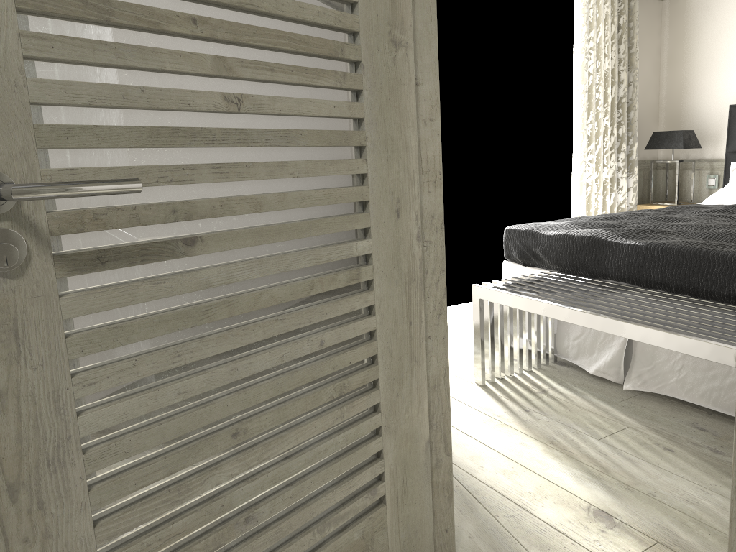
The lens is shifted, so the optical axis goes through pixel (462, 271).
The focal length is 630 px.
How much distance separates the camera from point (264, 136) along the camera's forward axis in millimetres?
1269

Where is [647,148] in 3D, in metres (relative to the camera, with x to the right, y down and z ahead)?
(1.78, -1.18, 6.02)

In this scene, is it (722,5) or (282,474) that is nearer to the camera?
(282,474)

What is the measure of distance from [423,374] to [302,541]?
541 mm

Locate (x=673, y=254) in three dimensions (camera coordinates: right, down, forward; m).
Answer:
(1.04, -0.09, 3.11)

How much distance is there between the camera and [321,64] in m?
1.41

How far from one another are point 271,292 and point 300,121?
0.38m

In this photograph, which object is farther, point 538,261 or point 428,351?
point 538,261

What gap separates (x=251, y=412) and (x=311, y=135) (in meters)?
0.61

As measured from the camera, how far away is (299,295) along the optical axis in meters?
1.38

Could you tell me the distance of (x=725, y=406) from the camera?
2.92m

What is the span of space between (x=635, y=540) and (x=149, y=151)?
1829mm

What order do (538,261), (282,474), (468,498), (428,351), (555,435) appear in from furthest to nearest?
(538,261), (555,435), (468,498), (428,351), (282,474)

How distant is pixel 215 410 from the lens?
1.22 meters

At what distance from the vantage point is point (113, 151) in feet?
3.42

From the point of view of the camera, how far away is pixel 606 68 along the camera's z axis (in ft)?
18.7

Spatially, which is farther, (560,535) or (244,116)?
(560,535)

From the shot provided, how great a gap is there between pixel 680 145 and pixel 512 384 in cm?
335

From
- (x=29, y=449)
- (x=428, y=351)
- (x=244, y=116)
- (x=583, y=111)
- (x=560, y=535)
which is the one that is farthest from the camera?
(x=583, y=111)

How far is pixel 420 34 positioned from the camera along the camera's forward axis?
167 cm

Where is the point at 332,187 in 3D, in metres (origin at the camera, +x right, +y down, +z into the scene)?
(-0.30, -0.20, 1.47)

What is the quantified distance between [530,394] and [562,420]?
1.16 ft

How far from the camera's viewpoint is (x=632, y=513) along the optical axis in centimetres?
221
